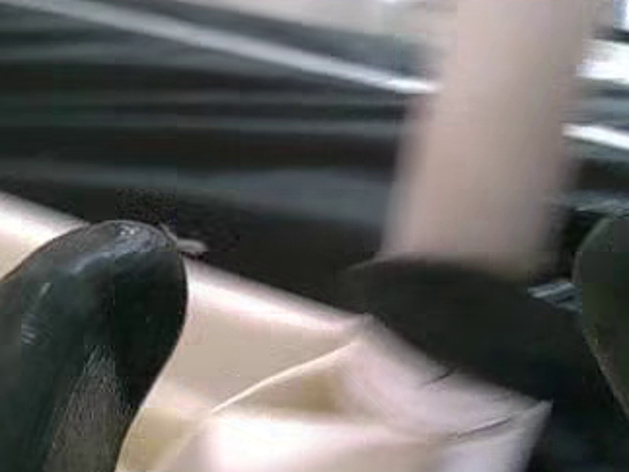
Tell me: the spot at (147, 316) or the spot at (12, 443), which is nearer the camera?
The spot at (12, 443) is nearer the lens.

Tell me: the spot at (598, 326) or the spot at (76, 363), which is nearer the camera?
The spot at (76, 363) is nearer the lens.

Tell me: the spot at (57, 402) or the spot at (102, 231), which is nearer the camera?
The spot at (57, 402) is nearer the lens.

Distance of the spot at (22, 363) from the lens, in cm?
About 6.4 cm from the camera.

